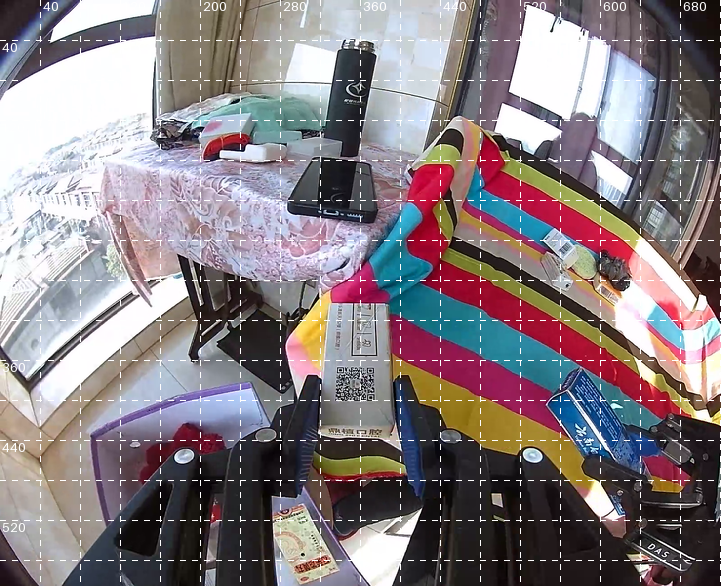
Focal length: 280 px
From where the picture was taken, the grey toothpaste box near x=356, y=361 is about 12 cm away.
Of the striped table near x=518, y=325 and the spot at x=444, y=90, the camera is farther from the spot at x=444, y=90.
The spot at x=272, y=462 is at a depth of 7 cm.
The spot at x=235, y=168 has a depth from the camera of 29 cm.
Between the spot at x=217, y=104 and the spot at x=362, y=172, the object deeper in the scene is the spot at x=217, y=104.
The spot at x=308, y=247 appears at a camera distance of 24 cm.
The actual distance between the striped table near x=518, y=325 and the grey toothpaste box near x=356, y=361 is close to 23 cm.
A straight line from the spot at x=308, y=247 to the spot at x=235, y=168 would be 17 cm long.
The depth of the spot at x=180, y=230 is 34 cm.
